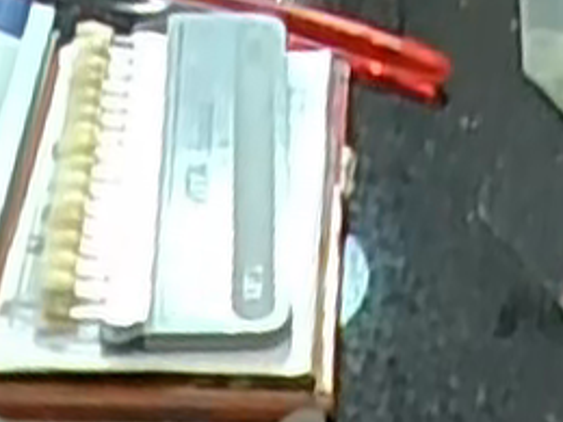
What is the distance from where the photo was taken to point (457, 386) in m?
0.427

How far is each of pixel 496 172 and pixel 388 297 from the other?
0.070m

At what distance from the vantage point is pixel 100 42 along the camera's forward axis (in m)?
0.506

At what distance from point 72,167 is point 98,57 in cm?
5.5

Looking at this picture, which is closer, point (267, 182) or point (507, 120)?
point (267, 182)

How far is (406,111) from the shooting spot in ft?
1.744

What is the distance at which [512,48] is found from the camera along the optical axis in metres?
0.567

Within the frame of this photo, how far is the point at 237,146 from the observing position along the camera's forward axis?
47.7cm

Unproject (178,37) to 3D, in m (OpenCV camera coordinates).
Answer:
(-0.033, -0.055, 0.514)

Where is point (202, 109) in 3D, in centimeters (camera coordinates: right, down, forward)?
(-2.4, -3.1, 48.5)

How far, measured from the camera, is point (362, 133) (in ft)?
1.700

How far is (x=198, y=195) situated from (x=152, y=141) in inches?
1.31

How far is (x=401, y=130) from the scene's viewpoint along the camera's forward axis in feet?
1.681

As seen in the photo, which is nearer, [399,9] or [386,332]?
[386,332]

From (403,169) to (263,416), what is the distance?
12.2cm

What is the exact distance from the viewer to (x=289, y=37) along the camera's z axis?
0.539 meters

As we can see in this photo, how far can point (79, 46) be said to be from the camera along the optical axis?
507 mm

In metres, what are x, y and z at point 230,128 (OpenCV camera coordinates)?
(-0.015, -0.024, 0.480)

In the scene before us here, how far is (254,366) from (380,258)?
3.15 inches

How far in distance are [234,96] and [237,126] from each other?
1.3 cm
